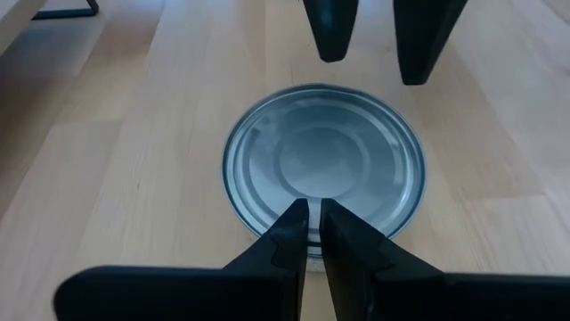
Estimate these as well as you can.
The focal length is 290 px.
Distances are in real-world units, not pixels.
The segment joining pixel [469, 192] and pixel [279, 243] has a length of 95 millimeters.
The range from the camera to pixel [279, 243] is 69 millimeters.
A string stretched from pixel [107, 162] to pixel [489, 226] would measure 169 millimeters.
